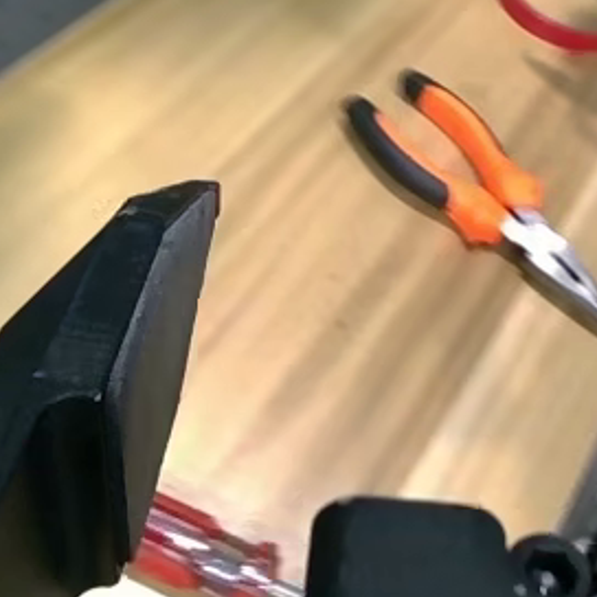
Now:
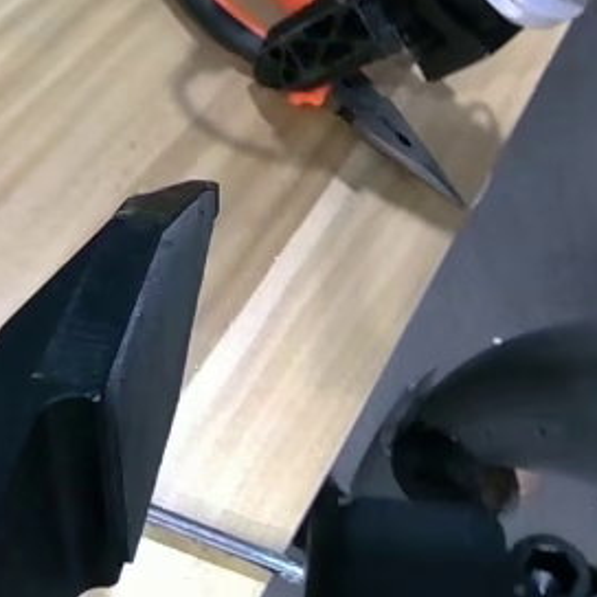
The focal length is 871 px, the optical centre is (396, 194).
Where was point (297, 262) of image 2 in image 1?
[486, 383]
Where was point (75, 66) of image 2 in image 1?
[279, 206]
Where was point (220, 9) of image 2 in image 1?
[399, 151]
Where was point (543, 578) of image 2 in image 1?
on the gripper
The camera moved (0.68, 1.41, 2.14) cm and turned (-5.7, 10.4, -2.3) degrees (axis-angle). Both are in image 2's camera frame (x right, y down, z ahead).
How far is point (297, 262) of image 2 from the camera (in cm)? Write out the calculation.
In image 1: (486, 383)
Lens distortion: small
Corrected for the turn = (486, 383) rotated by (5.7, -10.4, 2.3) degrees = (321, 294)
Parallax in y = 294 − 262 = 32 px
Pixels from centre = 294 − 194 = 100 px
Depth = (focal length × move down − pixels from centre × move ahead) / parallax = (871 × 1.41 − 100 × 2.14) / 32 = (1228.11 − 214) / 32 = 1014.11 / 32 = 31.7 cm
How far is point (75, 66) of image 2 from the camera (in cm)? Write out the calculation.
In image 1: (279, 206)
Lens distortion: small
Corrected for the turn = (279, 206) rotated by (5.7, -10.4, 2.3) degrees = (113, 109)
Parallax in y = 109 − 66 = 43 px
Pixels from centre = 109 − 194 = -85 px
Depth = (focal length × move down − pixels from centre × move ahead) / parallax = (871 × 1.41 − (-85) × 2.14) / 43 = (1228.11 − (-181.9)) / 43 = 1410.01 / 43 = 32.8 cm
